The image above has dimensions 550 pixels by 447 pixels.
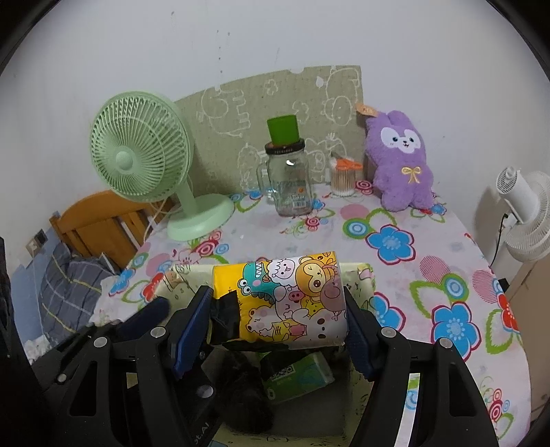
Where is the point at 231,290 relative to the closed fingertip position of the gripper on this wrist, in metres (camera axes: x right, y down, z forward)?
(-0.025, -0.006, -0.016)

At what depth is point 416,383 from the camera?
0.138 meters

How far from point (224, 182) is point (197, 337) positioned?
504mm

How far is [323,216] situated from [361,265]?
24.0 cm

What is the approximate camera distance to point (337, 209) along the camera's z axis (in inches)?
15.77

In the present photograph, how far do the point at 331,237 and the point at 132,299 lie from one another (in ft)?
1.229

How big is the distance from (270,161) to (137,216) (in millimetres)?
522

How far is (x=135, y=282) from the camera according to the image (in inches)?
13.69

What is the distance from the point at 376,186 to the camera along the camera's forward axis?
14.98 inches

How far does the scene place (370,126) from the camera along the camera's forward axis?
367 millimetres

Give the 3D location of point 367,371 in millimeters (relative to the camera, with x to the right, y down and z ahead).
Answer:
(36, 52, 63)

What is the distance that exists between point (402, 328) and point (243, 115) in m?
0.498

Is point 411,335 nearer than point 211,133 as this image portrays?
Yes

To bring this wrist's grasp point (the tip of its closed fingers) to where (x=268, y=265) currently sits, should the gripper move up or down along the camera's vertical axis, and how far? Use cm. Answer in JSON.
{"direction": "up", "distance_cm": 2.0}

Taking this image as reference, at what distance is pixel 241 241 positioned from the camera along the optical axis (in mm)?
386

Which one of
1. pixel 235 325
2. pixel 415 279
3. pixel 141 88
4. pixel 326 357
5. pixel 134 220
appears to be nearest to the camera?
pixel 235 325

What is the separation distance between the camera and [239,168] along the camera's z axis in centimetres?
51.4

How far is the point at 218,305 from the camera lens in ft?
0.361

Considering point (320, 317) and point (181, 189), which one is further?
point (181, 189)

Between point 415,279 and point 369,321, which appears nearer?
point 369,321

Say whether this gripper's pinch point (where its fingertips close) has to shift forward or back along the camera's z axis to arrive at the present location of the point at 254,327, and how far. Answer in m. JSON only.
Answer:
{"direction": "back", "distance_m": 0.030}

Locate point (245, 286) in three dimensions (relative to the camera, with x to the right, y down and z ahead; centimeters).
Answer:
(-1.5, 2.8, 11.3)

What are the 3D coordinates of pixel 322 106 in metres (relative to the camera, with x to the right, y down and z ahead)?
(0.109, -0.283, 0.395)

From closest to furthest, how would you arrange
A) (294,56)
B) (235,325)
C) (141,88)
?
(235,325) → (294,56) → (141,88)

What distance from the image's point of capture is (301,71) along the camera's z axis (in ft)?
1.142

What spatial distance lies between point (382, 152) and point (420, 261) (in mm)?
218

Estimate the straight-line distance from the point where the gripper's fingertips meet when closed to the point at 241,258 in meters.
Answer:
0.226
